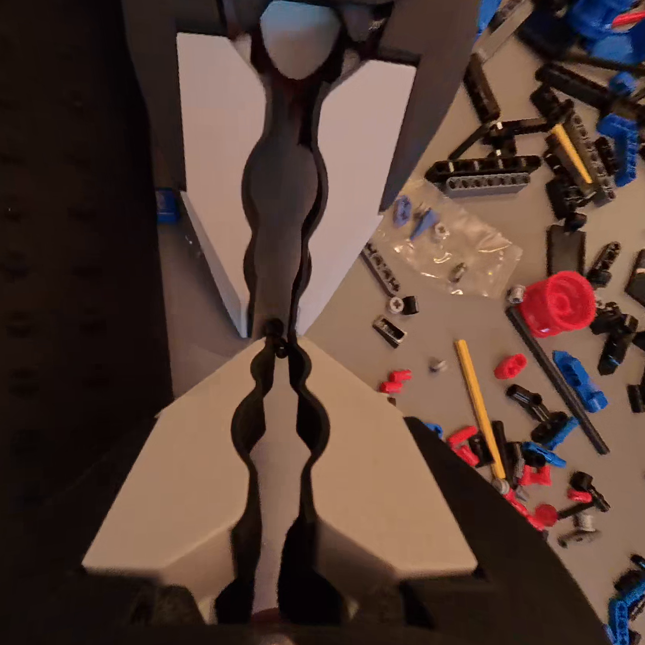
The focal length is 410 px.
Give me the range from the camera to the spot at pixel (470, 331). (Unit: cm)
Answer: 22.3 cm.
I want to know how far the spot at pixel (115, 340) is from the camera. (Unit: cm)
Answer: 14.4 cm.
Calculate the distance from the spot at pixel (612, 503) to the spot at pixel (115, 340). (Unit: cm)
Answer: 26.5 cm.
